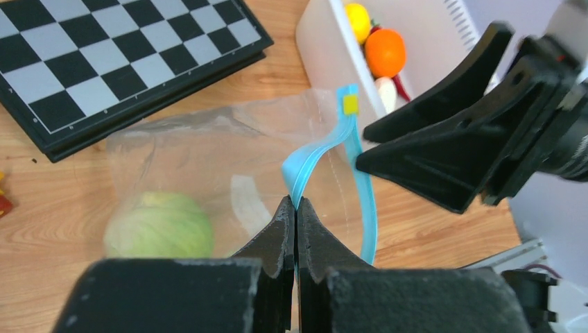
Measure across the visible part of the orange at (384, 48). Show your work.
Real size ≈ 8.1 cm
Edge pixels: (384, 28), (386, 76)
Apparent size = √((386 − 384)² + (76 − 28)²) = 48 px
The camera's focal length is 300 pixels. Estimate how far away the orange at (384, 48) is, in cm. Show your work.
Depth = focal length × real size / apparent size = 300 × 8.1 / 48 = 50.6 cm
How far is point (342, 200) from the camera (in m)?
0.470
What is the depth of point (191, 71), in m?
0.375
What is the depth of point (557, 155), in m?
0.172
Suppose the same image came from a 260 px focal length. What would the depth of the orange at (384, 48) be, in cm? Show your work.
Depth = focal length × real size / apparent size = 260 × 8.1 / 48 = 43.9 cm
